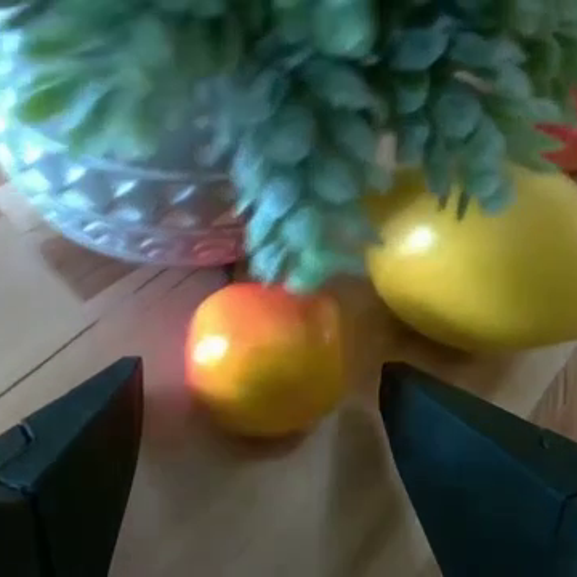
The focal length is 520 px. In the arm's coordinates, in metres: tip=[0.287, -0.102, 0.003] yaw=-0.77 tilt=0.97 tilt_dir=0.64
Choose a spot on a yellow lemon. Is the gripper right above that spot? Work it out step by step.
Yellow lemon: at (507, 263)
Spot straight below the gripper: (261, 383)
Gap right in the image ≈ 0.040 m
Gap up in the image ≈ 0.015 m
Image right, in the arm's axes = (cos(yaw), sin(yaw)) = (cos(-0.77), sin(-0.77)) = (0.718, -0.696)
Image up, in the arm's axes = (-sin(yaw), cos(yaw)) = (0.696, 0.718)
Move = gap right * image right + gap up * image up = 0.040 * (0.718, -0.696) + 0.015 * (0.696, 0.718) = (0.039, -0.017) m
New position = tip + move = (0.287, -0.102) + (0.039, -0.017) = (0.326, -0.119) m
Length of the move = sqrt(0.039^2 + (-0.017)^2) = 0.043 m
Lined up (within 0.02 m)? 0.043 >= 0.02, so no
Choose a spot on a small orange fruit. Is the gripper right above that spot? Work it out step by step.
Small orange fruit: at (262, 356)
Spot straight below the gripper: (261, 383)
Gap right in the image ≈ -0.005 m
Gap up in the image ≈ -0.002 m
Image right, in the arm's axes = (cos(yaw), sin(yaw)) = (cos(-0.77), sin(-0.77)) = (0.718, -0.696)
Image up, in the arm's axes = (-sin(yaw), cos(yaw)) = (0.696, 0.718)
Move = gap right * image right + gap up * image up = -0.005 * (0.718, -0.696) + (-0.002) * (0.696, 0.718) = (-0.005, 0.002) m
New position = tip + move = (0.287, -0.102) + (-0.005, 0.002) = (0.282, -0.100) m
Length of the move = sqrt((-0.005)^2 + 0.002^2) = 0.005 m
Lined up (within 0.02 m)? 0.005 < 0.02, so yes
